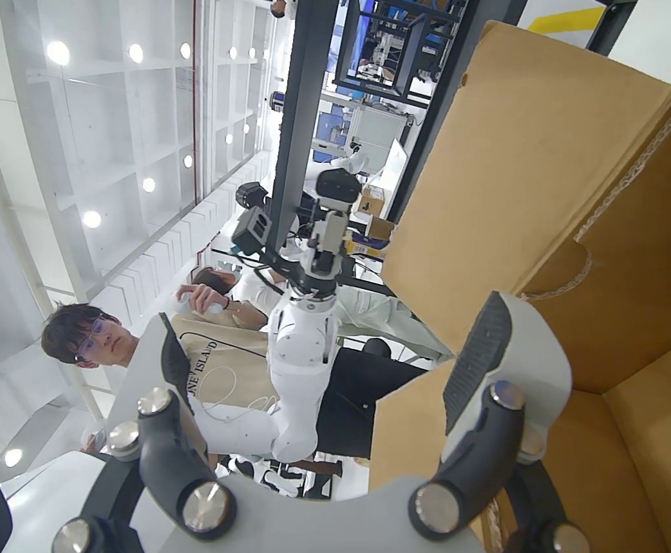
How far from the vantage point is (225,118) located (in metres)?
5.53

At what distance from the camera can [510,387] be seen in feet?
0.24

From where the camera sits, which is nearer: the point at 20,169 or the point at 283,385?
the point at 283,385

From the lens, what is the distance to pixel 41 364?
3.33 metres

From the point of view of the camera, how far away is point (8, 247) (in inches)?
122.31

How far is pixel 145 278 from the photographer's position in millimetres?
4502

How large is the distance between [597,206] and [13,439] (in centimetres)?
522.6

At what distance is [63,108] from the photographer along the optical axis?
341.0 cm

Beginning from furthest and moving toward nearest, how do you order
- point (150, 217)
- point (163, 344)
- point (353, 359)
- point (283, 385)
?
point (150, 217) > point (353, 359) > point (283, 385) > point (163, 344)

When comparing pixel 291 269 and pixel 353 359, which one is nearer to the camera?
pixel 291 269

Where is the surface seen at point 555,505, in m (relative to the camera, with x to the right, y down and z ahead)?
(0.051, 0.053, 0.067)

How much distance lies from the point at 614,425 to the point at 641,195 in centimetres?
22.1

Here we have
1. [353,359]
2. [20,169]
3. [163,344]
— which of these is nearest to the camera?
[163,344]

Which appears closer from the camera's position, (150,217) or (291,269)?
(291,269)

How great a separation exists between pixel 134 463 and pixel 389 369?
98.8 cm

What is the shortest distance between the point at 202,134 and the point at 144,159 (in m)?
1.07

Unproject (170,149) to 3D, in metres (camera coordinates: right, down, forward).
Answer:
(-2.755, -2.076, 5.195)

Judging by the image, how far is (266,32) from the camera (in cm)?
530.8

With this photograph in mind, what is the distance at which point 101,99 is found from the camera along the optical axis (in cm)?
386.3

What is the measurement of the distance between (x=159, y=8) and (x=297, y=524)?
20.403 ft

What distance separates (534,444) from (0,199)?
14.938 feet

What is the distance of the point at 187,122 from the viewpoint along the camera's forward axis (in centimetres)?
535.4

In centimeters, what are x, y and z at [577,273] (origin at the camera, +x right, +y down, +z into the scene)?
(15.9, -0.1, 20.0)
